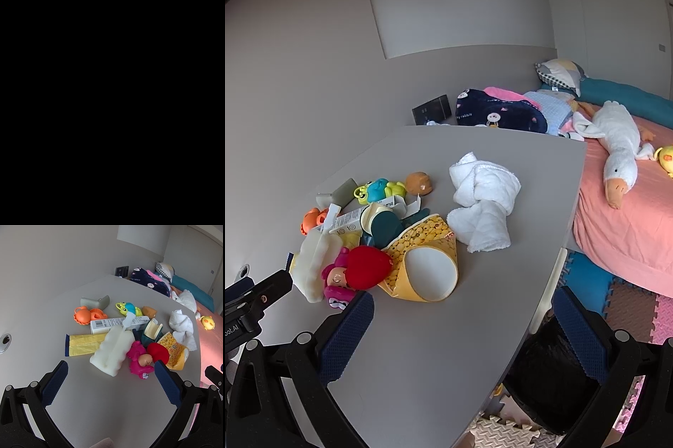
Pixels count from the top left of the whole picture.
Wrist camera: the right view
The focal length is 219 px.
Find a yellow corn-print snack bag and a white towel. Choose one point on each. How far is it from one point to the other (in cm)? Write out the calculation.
Yellow corn-print snack bag: pixel (424, 264), depth: about 17.5 cm
White towel: pixel (484, 200), depth: about 21.5 cm
Gap across the image: about 7.8 cm
Depth gap = 21.5 - 17.5 = 4.0 cm
Straight-line distance = sqrt(gap across the image^2 + depth gap^2) = sqrt(7.8^2 + 4.0^2) = 8.8 cm
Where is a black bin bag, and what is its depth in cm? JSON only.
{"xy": [552, 374], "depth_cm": 63.3}
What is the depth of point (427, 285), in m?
0.177
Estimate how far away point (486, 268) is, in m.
0.207
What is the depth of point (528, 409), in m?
0.443
